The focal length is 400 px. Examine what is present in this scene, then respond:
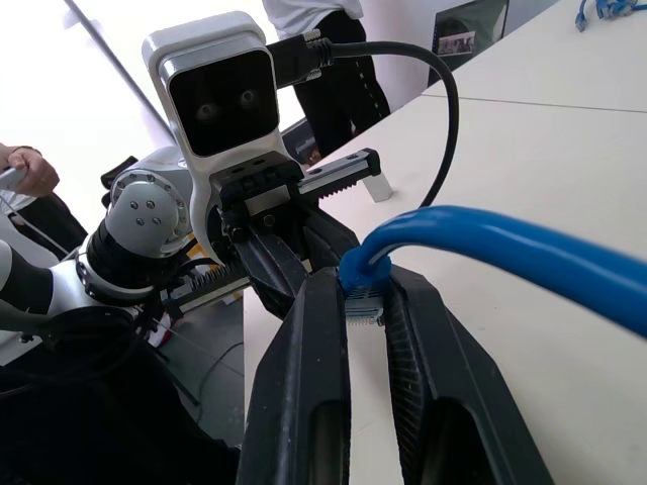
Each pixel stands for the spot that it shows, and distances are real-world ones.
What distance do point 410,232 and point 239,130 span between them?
0.115 metres

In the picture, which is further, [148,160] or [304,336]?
[148,160]

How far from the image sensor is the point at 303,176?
179 millimetres

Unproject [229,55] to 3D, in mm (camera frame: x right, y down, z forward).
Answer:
(-30, -67, 139)

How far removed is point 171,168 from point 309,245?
4.57 inches

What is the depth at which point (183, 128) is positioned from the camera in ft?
0.490

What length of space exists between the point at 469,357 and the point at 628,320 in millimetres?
28

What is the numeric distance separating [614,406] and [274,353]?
0.569 feet

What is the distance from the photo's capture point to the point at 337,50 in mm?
167

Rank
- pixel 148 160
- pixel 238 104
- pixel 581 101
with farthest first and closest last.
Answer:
pixel 581 101 > pixel 148 160 > pixel 238 104

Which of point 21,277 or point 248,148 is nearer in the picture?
point 248,148

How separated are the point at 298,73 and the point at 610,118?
0.309 metres

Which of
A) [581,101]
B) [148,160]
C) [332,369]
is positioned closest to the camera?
[332,369]

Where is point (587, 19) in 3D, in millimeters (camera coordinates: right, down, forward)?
(379, -316, 544)

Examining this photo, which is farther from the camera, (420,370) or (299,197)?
(299,197)

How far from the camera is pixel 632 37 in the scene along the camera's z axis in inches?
16.87

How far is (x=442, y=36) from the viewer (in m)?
1.026

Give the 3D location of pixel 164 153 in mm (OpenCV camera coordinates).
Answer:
(-96, -59, 250)

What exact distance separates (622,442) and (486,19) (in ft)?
3.232

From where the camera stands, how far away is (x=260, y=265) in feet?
0.495

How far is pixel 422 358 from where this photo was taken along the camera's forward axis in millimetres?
64

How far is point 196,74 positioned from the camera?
137 millimetres

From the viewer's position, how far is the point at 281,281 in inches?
5.50
